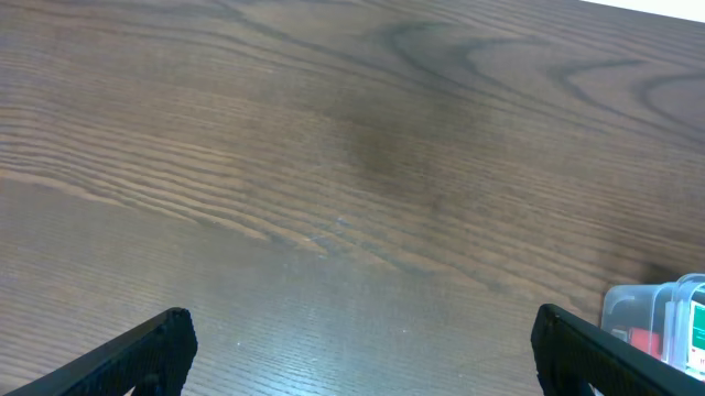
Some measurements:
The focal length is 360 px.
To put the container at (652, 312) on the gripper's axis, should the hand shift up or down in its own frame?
Down.

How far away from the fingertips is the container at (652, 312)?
32.7 cm.

